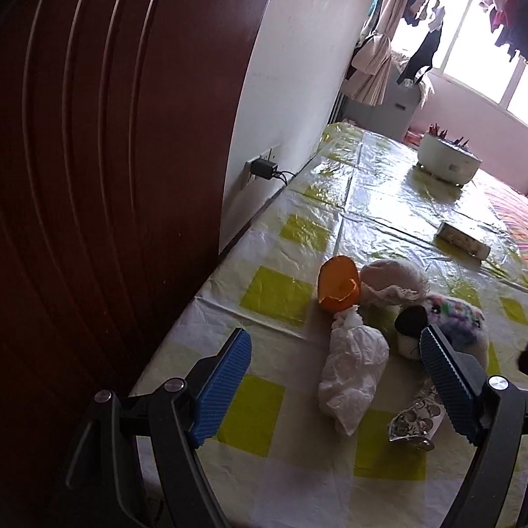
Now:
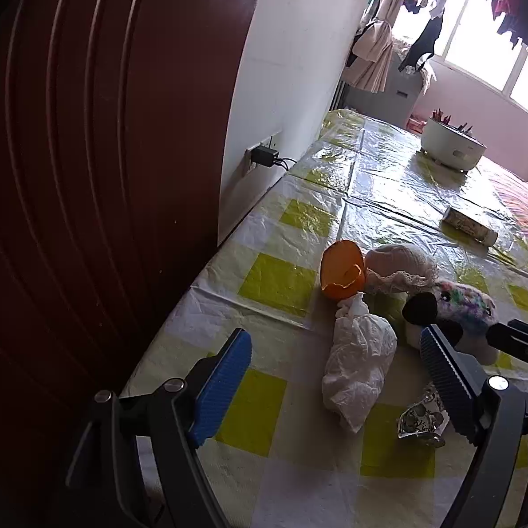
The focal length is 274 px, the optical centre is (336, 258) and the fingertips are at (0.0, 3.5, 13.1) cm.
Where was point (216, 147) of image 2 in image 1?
[219, 161]
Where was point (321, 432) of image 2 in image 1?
[316, 435]
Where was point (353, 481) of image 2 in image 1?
[347, 482]
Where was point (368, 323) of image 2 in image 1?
[362, 334]
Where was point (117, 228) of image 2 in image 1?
[125, 239]
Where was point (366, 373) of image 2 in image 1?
[359, 380]
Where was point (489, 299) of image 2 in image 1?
[478, 311]
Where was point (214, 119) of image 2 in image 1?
[217, 134]
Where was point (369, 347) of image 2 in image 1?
[362, 356]
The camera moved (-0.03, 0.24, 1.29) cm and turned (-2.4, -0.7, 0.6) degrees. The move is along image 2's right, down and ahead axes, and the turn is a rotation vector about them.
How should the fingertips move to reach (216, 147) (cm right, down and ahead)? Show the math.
Match in image 1: (219, 161)
Lens distortion: too large to triangulate
Estimated depth ~ 22.3 cm
Right of the camera ~ -11.2 cm
Down from the camera ~ -10.3 cm
Offset = (right, down, depth) - fingertips = (-11.2, -10.3, 22.3) - (0.0, 3.5, 13.1) = (-11.2, -13.8, 9.2) cm
Would the fingertips close on that exact spot? no
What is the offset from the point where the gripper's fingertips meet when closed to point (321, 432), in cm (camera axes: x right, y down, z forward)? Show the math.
Match in image 1: (316, 435)
Lens distortion: too large to triangulate
Estimated depth ~ 14.3 cm
Right of the camera ~ -0.9 cm
Down from the camera ~ 10.7 cm
Offset = (right, down, depth) - fingertips = (-0.9, 10.7, 14.3) - (0.0, 3.5, 13.1) = (-0.9, 7.2, 1.2) cm
Would the fingertips close on that exact spot? no
